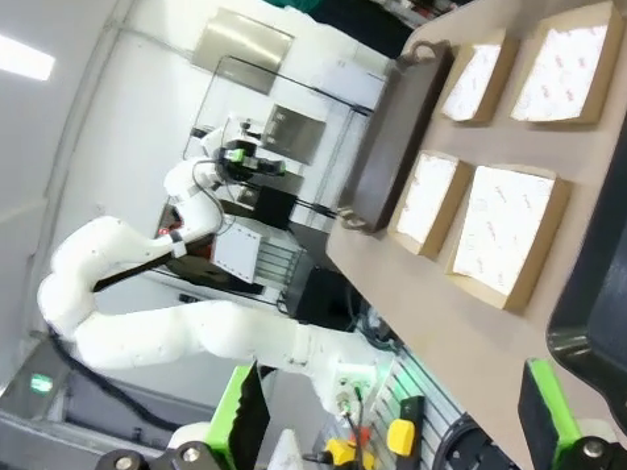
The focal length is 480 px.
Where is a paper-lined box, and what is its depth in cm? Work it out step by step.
Position in the image: (439, 179)
Edges: (409, 249), (449, 156)
Size in pixels = √((449 − 409)² + (249 − 156)²) = 101 px
Real size ≈ 14.6 cm
Distance = focal length × real size / size in pixels = 480 × 14.6 / 101 = 69.4 cm
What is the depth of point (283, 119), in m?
4.24
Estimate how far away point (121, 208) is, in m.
3.93
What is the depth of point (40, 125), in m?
2.80
